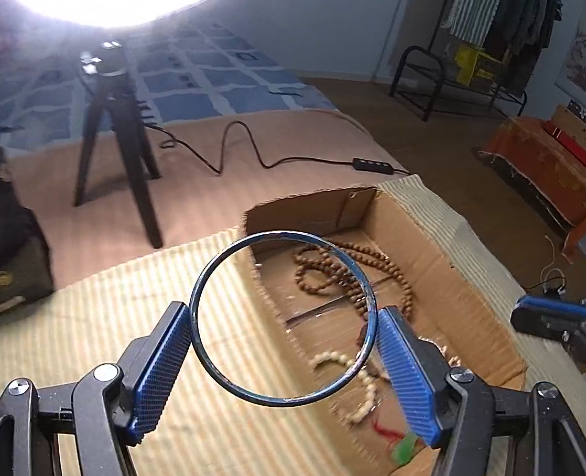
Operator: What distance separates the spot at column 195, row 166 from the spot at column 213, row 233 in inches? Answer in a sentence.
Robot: They're about 4.9 inches apart.
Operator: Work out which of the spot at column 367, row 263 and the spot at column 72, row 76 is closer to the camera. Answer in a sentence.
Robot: It's the spot at column 367, row 263.
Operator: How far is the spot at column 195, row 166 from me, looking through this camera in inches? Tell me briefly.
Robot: 16.3 inches from the camera.
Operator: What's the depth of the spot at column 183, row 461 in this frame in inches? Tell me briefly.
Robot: Maybe 7.1 inches.
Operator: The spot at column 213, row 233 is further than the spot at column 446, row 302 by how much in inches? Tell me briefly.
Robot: 1.8 inches farther.
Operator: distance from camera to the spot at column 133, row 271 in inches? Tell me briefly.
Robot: Approximately 11.0 inches.
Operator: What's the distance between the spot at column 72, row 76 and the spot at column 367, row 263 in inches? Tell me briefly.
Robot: roughly 31.8 inches
